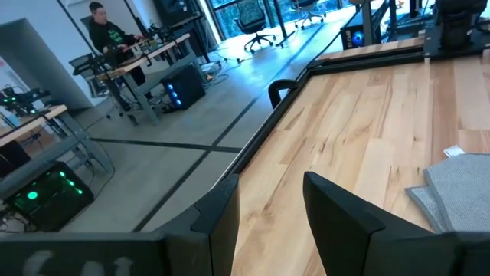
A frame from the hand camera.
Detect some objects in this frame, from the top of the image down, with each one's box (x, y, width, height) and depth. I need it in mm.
black office chair: [234, 0, 42, 54]; 4693 mm
black computer tower: [340, 12, 41, 38]; 2285 mm
wooden workbench: [97, 34, 93, 46]; 3038 mm
wooden workbench: [232, 57, 258, 219]; 482 mm
black computer tower: [162, 64, 43, 46]; 3473 mm
wooden workbench: [0, 105, 67, 41]; 2164 mm
gray cloth: [424, 154, 66, 78]; 319 mm
black computer tower: [5, 162, 89, 70]; 2150 mm
gray cloth: [406, 186, 41, 47]; 331 mm

